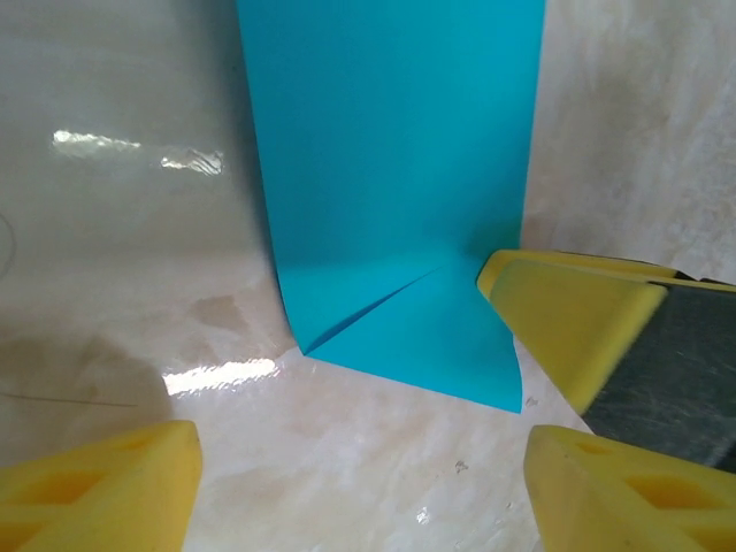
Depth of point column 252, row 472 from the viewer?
119 mm.
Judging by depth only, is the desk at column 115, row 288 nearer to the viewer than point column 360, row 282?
Yes.
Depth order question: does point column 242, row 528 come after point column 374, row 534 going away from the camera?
No.
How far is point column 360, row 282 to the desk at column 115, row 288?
59 mm.
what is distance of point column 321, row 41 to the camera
93 mm.
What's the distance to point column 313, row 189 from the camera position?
103 mm.
